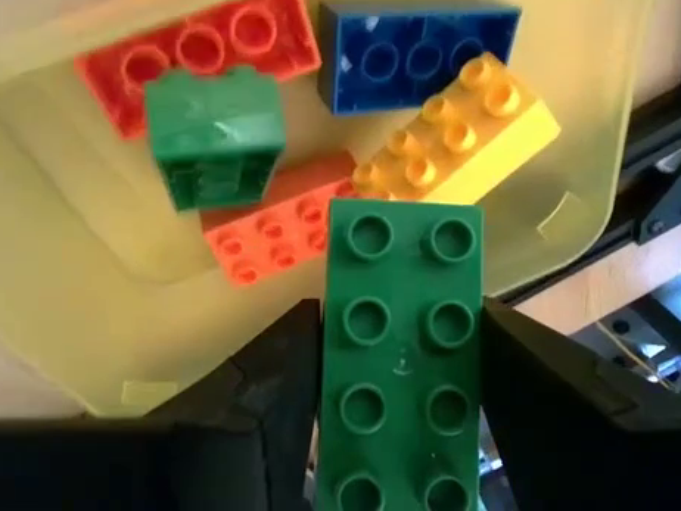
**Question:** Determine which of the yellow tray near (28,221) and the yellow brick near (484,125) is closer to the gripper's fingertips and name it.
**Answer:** The yellow brick

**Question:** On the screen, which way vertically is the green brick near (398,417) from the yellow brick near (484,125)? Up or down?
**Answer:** Down

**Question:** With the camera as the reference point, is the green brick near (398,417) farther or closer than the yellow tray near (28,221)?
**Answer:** Closer

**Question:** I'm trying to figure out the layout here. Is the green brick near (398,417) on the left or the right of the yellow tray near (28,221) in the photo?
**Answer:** Right

